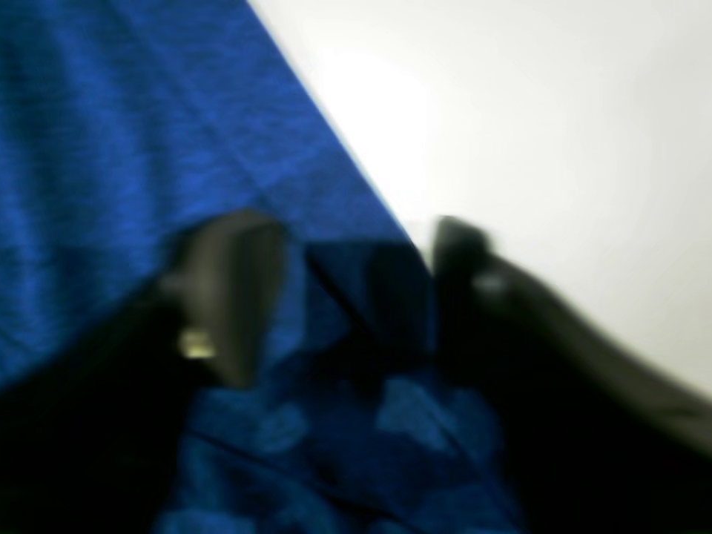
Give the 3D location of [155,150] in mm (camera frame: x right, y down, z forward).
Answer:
(-50, -29, 102)

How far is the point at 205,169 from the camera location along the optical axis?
10.3 centimetres

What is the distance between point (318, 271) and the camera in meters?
0.105

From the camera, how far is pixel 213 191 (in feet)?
0.338

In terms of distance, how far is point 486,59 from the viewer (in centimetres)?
11.0

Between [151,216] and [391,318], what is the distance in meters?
0.066

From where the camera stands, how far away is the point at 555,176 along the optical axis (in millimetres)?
115

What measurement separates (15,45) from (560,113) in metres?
0.140

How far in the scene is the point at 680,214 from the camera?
118mm

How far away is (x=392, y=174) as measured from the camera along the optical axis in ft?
0.359

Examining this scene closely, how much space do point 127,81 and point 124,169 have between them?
0.069 ft

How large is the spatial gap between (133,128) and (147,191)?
1.6cm

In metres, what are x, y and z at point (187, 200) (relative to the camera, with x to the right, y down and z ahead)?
(-0.042, -0.017, 0.103)

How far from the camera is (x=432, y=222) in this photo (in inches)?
4.32

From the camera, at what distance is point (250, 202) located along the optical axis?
0.337 ft

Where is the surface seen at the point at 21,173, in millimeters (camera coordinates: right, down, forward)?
(-82, -23, 101)

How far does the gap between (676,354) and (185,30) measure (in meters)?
0.166

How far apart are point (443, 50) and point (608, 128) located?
0.052m
